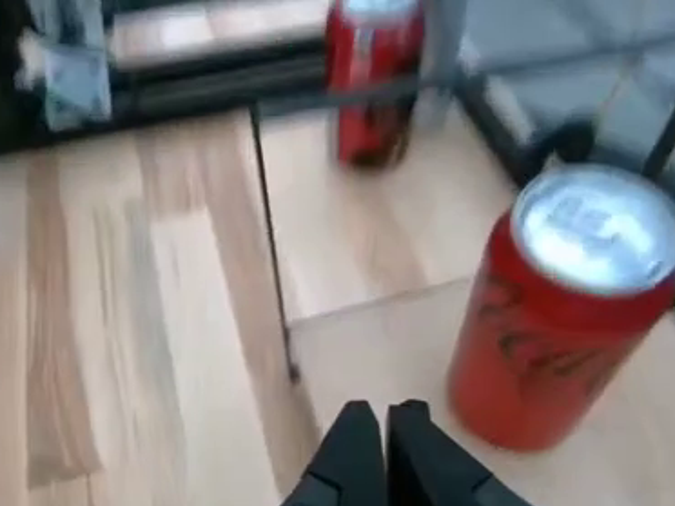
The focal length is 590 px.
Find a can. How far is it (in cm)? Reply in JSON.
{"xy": [572, 292], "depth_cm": 19.1}
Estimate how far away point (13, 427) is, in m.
0.341
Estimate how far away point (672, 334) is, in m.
0.322
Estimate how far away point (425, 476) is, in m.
0.076
